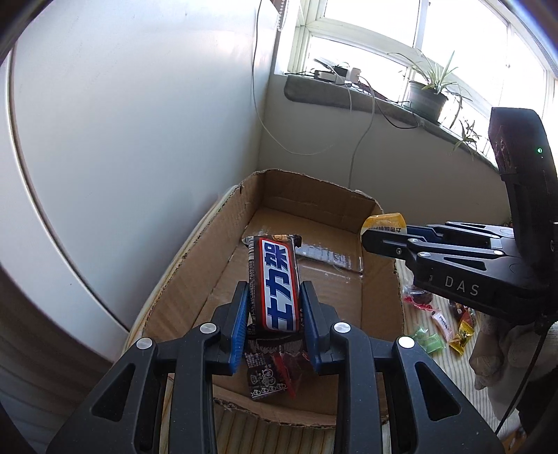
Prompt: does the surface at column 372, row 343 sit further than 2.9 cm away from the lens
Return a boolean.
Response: true

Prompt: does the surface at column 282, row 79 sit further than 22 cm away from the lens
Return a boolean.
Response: true

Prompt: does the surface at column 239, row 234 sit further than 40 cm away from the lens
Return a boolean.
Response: false

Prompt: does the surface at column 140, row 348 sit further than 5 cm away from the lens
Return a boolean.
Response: true

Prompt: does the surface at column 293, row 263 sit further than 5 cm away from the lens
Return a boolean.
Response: true

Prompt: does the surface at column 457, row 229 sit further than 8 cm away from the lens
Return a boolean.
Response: true

